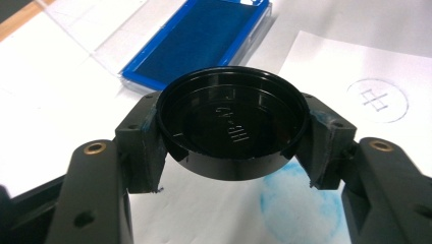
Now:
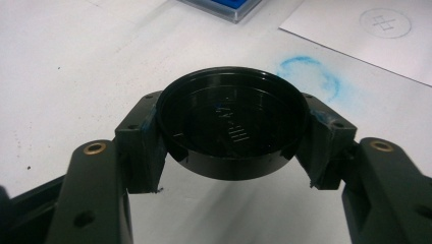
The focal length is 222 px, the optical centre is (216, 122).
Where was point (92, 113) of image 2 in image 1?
out of view
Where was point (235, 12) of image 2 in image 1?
hidden
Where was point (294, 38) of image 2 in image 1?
hidden
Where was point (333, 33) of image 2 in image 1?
hidden
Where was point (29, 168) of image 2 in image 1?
out of view
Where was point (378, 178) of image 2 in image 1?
on the gripper
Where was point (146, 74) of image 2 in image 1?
hidden
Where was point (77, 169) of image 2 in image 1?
on the gripper
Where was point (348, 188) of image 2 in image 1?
on the gripper
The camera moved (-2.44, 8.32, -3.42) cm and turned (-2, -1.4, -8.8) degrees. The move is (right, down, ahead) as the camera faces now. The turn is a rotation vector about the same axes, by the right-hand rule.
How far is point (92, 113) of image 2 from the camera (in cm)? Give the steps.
Match in image 1: out of view, so can't triangulate
Depth by eye: about 17.2 cm
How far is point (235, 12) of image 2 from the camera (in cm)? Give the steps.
Match in image 1: hidden, so can't triangulate
Depth by eye: about 20.1 cm
